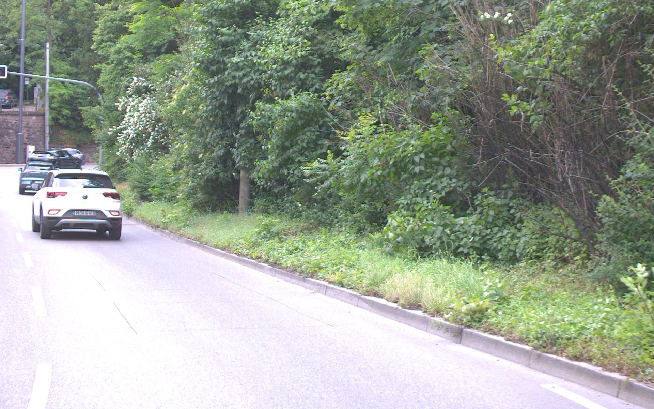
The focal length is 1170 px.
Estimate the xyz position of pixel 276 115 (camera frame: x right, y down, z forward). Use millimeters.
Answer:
(-902, -1566, 21550)

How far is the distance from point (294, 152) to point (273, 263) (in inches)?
125

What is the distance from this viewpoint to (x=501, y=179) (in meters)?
15.5

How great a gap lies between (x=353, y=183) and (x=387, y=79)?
213 centimetres

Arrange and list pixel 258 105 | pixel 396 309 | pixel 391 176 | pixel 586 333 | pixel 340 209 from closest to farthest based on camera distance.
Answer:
pixel 586 333 < pixel 396 309 < pixel 391 176 < pixel 340 209 < pixel 258 105

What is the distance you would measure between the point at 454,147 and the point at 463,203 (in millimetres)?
771

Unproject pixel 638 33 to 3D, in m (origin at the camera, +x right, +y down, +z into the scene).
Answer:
(3.21, -1.69, 11.92)

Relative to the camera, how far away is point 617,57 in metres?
12.9

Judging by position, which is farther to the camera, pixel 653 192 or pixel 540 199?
pixel 540 199

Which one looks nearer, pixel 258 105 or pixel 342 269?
pixel 342 269

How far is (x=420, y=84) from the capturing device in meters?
20.4

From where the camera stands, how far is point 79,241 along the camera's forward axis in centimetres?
2524

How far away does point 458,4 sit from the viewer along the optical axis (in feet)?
60.6

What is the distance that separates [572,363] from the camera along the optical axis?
346 inches

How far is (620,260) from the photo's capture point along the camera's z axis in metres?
11.2

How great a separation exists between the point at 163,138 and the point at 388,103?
2270cm

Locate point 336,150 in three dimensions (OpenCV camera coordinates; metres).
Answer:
(0.21, -0.90, 20.98)

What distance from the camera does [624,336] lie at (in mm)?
9264

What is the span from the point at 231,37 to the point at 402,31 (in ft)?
14.5

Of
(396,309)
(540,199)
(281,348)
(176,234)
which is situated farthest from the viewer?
(176,234)

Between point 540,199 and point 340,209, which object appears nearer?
point 540,199

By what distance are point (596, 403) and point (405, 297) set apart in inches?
190

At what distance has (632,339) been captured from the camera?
28.8 feet
